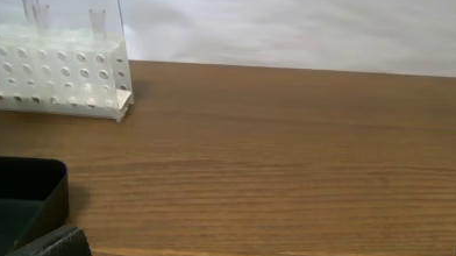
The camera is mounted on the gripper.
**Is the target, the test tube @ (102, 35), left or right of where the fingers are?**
I'd say left.

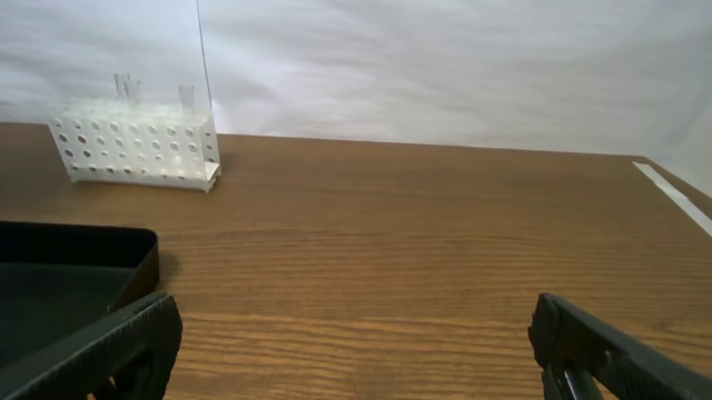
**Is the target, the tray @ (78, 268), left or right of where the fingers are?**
I'd say left.

